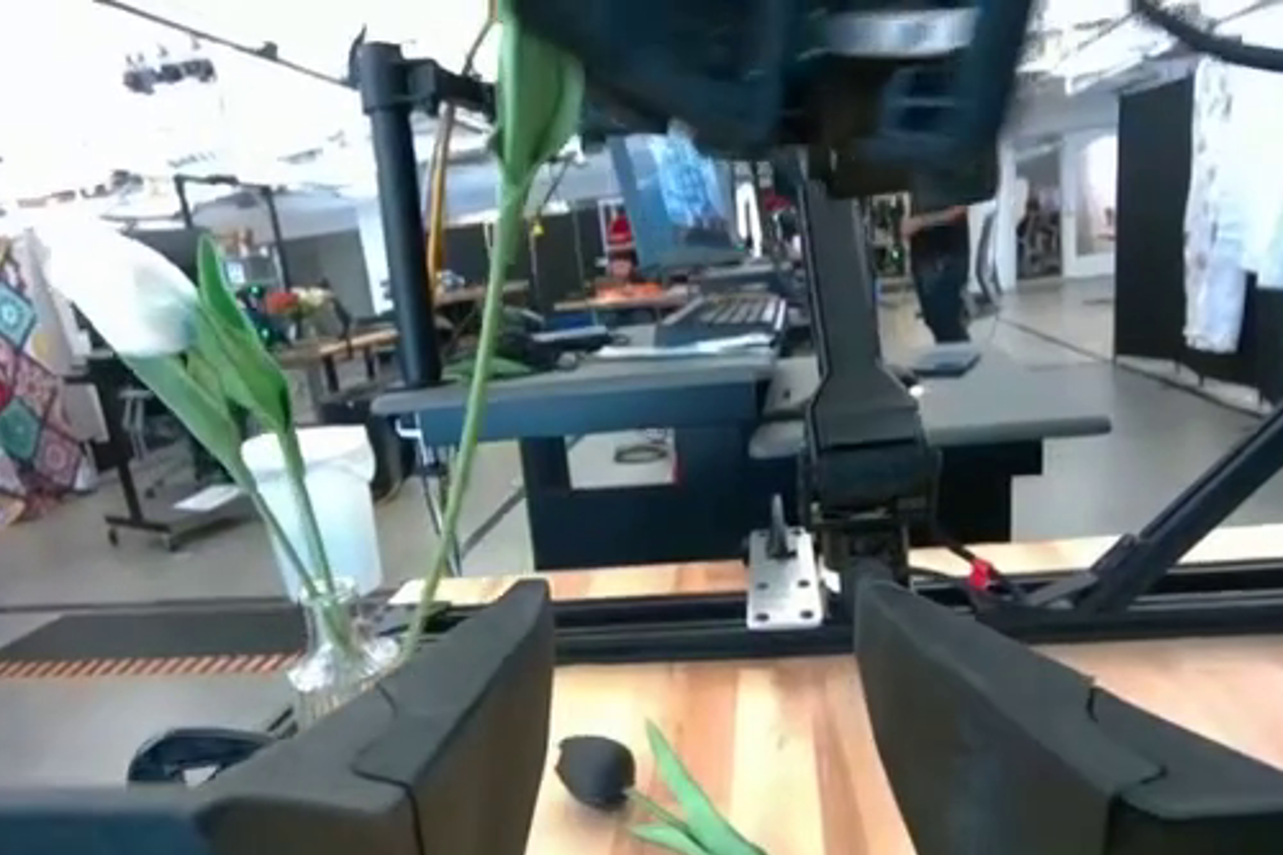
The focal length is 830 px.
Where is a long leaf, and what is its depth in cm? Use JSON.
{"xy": [714, 833], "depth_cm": 37.3}
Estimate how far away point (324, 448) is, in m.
2.97
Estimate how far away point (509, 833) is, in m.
0.08
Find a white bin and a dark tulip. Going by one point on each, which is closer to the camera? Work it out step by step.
White bin: at (337, 458), depth: about 290.6 cm
Dark tulip: at (594, 758), depth: about 41.8 cm
Comparison: 41.8 < 290.6
Answer: dark tulip
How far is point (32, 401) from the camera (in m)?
4.70
